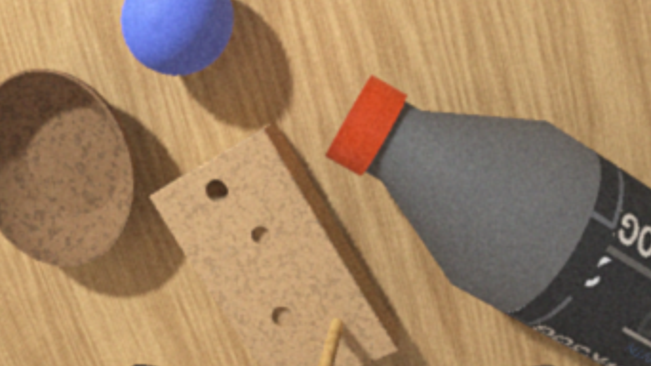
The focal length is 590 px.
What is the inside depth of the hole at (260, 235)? 4 mm
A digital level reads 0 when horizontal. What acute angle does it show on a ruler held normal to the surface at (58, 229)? 45 degrees
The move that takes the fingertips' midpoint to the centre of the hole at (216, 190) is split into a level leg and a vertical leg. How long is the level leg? 60 mm
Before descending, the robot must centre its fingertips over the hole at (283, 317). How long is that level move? 46 mm
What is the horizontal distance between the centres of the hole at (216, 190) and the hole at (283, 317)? 55 mm
